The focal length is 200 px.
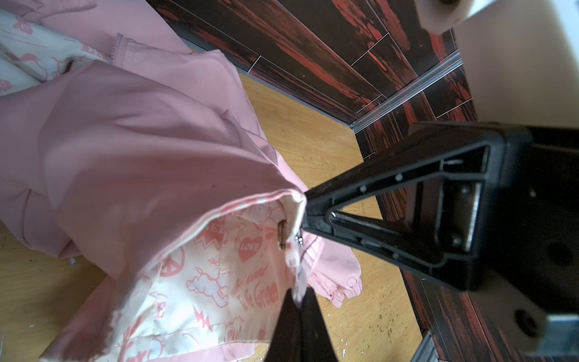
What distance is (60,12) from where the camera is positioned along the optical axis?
249mm

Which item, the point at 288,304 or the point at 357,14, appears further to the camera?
the point at 357,14

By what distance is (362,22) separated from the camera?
0.459 meters

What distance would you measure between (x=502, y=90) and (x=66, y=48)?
1.186 feet

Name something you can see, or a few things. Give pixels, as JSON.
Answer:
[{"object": "jacket", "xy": [140, 141]}]

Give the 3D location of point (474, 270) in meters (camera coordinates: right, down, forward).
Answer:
(0.074, 0.034, 0.085)

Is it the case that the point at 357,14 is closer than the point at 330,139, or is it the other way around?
the point at 357,14

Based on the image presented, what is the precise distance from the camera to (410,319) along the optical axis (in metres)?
0.603

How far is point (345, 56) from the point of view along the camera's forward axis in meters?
0.536

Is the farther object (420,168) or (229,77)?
(229,77)

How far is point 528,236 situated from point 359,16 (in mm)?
521

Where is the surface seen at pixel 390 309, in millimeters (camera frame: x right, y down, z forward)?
(245, 314, 546)

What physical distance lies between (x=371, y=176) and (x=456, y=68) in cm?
79.8

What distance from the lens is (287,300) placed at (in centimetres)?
7.8

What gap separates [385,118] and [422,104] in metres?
0.127

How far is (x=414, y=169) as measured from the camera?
0.286 ft

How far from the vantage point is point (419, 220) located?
4.11 inches

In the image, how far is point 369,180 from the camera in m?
0.090
